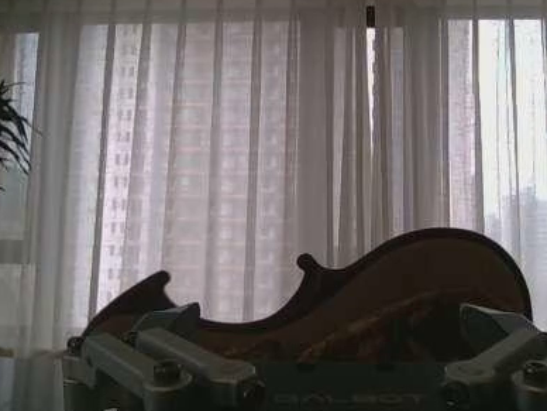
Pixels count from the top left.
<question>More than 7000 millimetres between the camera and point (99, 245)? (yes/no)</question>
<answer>No</answer>
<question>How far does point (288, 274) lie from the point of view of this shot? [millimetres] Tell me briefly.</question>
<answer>Measured from the camera, point (288, 274) is 2623 millimetres away.</answer>
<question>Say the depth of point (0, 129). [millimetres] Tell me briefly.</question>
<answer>Point (0, 129) lies at roughly 2373 millimetres from the camera.</answer>
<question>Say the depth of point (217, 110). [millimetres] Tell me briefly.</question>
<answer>Point (217, 110) sits 2742 millimetres from the camera.</answer>
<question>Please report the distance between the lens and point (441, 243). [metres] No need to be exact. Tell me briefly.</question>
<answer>From the viewpoint of this photo, point (441, 243) is 1.96 metres away.</answer>
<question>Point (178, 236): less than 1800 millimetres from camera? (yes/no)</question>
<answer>No</answer>
